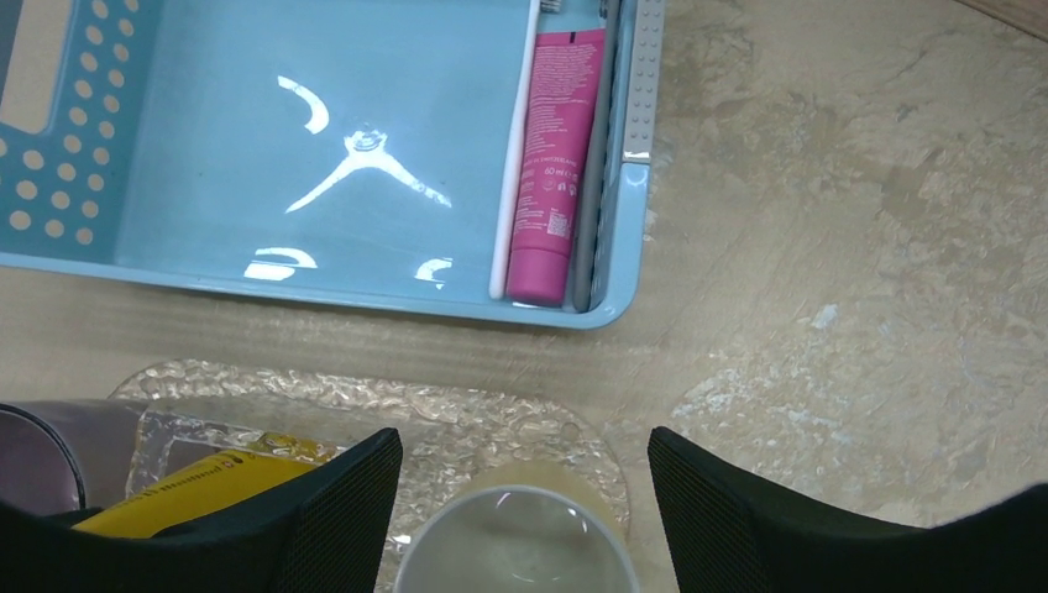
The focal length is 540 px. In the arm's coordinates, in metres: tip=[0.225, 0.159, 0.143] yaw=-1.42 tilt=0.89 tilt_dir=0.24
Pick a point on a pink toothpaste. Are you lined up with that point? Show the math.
Pink toothpaste: at (569, 52)
Spot straight below the gripper: (553, 412)
Error right in the image ≈ 0.011 m
Error up in the image ≈ 0.188 m
Image right, in the arm's axes = (cos(yaw), sin(yaw)) = (cos(-1.42), sin(-1.42)) = (0.150, -0.989)
Image up, in the arm's axes = (-sin(yaw), cos(yaw)) = (0.989, 0.150)
Move = error right * image right + error up * image up = 0.011 * (0.150, -0.989) + 0.188 * (0.989, 0.150) = (0.188, 0.017) m
Target = tip + move = (0.225, 0.159) + (0.188, 0.017) = (0.413, 0.176) m
Distance to move = sqrt(0.188^2 + 0.017^2) = 0.189 m
Lined up (within 0.02 m)? 0.189 >= 0.02, so no
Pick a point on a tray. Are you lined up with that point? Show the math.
Tray: at (252, 142)
Spot straight below the gripper: (553, 412)
Error right in the image ≈ -0.168 m
Error up in the image ≈ 0.151 m
Image right, in the arm's axes = (cos(yaw), sin(yaw)) = (cos(-1.42), sin(-1.42)) = (0.150, -0.989)
Image up, in the arm's axes = (-sin(yaw), cos(yaw)) = (0.989, 0.150)
Move = error right * image right + error up * image up = -0.168 * (0.150, -0.989) + 0.151 * (0.989, 0.150) = (0.124, 0.189) m
Target = tip + move = (0.225, 0.159) + (0.124, 0.189) = (0.349, 0.348) m
Distance to move = sqrt(0.124^2 + 0.189^2) = 0.226 m
Lined up (within 0.02 m)? 0.226 >= 0.02, so no
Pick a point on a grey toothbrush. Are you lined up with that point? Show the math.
Grey toothbrush: at (587, 215)
Spot straight below the gripper: (553, 412)
Error right in the image ≈ 0.020 m
Error up in the image ≈ 0.095 m
Image right, in the arm's axes = (cos(yaw), sin(yaw)) = (cos(-1.42), sin(-1.42)) = (0.150, -0.989)
Image up, in the arm's axes = (-sin(yaw), cos(yaw)) = (0.989, 0.150)
Move = error right * image right + error up * image up = 0.020 * (0.150, -0.989) + 0.095 * (0.989, 0.150) = (0.097, -0.006) m
Target = tip + move = (0.225, 0.159) + (0.097, -0.006) = (0.322, 0.153) m
Distance to move = sqrt(0.097^2 + (-0.006)^2) = 0.097 m
Lined up (within 0.02 m)? 0.097 >= 0.02, so no
